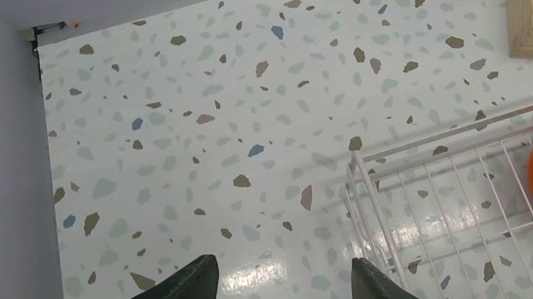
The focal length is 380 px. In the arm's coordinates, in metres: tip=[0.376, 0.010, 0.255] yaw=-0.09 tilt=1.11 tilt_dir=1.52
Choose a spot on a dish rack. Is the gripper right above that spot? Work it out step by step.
Dish rack: at (446, 215)
Where the gripper would land: (314, 289)
Offset right in the image: about 0.138 m
Offset up in the image: about 0.074 m
Image right, in the arm's axes = (cos(yaw), sin(yaw)) = (cos(-0.09), sin(-0.09)) = (0.996, -0.090)
Image up, in the arm's axes = (-sin(yaw), cos(yaw)) = (0.090, 0.996)
Move = offset right * image right + offset up * image up = 0.138 * (0.996, -0.090) + 0.074 * (0.090, 0.996) = (0.144, 0.061) m
Goal = tip + move = (0.376, 0.010) + (0.144, 0.061) = (0.520, 0.071) m
Length of the move = sqrt(0.144^2 + 0.061^2) = 0.156 m
Lined up (within 0.02 m)? 0.156 >= 0.02, so no
